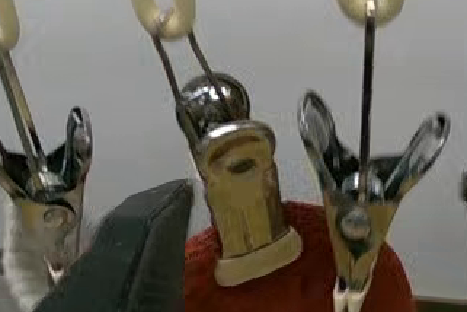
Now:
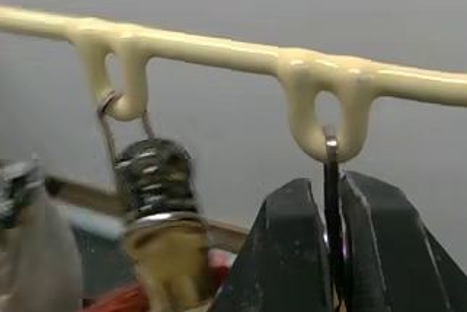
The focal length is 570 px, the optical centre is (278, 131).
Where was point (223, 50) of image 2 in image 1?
moved
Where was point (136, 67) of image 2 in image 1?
moved
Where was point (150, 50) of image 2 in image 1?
moved
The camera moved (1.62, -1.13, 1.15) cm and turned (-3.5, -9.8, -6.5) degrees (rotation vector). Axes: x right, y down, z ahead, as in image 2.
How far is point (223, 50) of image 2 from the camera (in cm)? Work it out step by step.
In image 1: it moved, so can't triangulate
Depth: about 12.2 cm
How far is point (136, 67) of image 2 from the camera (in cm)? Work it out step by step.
In image 1: it moved, so can't triangulate
Depth: about 13.2 cm
